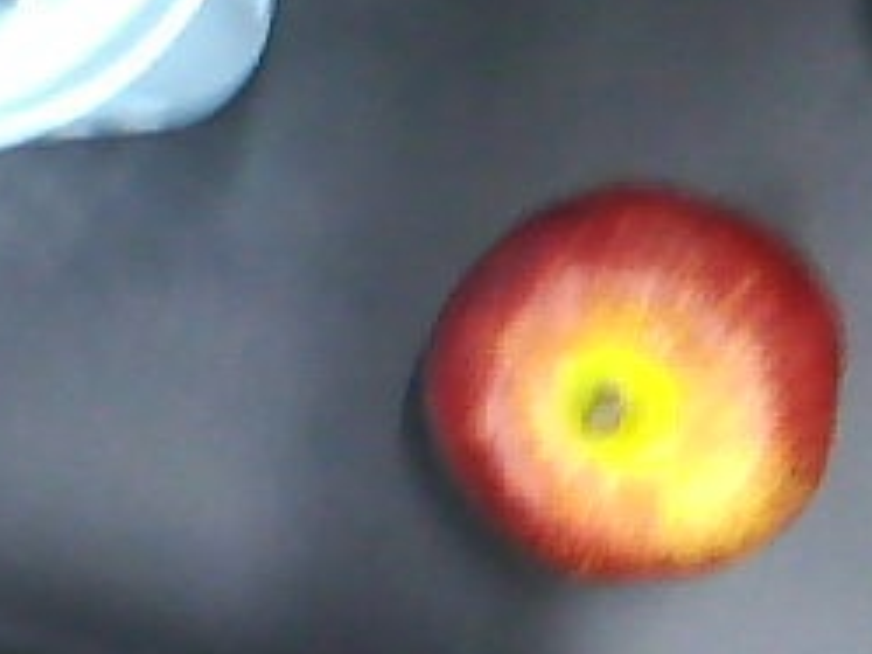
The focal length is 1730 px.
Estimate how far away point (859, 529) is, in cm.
36.9
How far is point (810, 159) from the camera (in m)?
0.384
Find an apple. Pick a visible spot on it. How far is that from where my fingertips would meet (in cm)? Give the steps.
Where the fingertips would meet: pixel (290, 613), depth ≈ 12.0 cm
Apple: pixel (635, 358), depth ≈ 31.1 cm
Ahead = object depth − fingertip depth = 31.1 − 12.0 = 19.1 cm
Right of the fingertips ≈ 6.2 cm
Down from the fingertips ≈ 0.2 cm
Straight-line distance = √(ahead² + right² + down²) = √(19.1² + 6.2² + 0.2²) = 20.1 cm
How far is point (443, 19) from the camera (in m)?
0.404
